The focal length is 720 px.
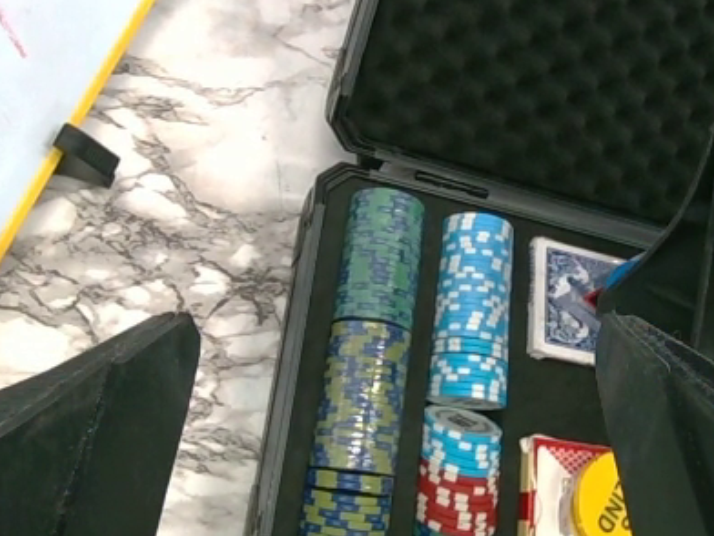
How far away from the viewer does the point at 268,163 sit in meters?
0.417

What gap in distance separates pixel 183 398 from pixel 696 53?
1.249ft

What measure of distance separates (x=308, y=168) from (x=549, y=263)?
0.150 m

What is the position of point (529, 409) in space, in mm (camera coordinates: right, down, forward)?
(87, 71, 357)

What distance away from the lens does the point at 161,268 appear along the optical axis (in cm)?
38.2

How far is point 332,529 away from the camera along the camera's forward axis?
30.2 centimetres

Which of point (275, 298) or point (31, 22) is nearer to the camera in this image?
point (31, 22)

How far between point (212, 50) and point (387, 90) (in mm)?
117

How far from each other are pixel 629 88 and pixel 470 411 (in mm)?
211

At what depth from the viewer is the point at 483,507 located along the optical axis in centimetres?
32.4

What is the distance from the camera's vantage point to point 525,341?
36.9 cm

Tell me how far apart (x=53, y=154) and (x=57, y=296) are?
0.069 m

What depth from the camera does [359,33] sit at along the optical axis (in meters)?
0.353

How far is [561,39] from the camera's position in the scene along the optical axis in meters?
0.389

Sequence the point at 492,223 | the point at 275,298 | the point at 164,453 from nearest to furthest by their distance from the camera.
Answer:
the point at 164,453 < the point at 492,223 < the point at 275,298

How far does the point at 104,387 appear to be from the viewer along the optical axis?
0.110 meters

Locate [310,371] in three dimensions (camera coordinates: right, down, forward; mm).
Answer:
(-21, 47, 336)

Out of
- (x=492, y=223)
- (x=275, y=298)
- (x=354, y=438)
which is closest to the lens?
(x=354, y=438)

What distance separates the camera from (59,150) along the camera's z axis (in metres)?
0.354

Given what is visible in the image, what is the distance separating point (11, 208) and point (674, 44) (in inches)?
14.34

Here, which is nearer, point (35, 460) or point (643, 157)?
point (35, 460)

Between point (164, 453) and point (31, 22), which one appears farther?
point (31, 22)

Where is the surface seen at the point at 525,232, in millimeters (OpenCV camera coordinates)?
(94, -20, 390)
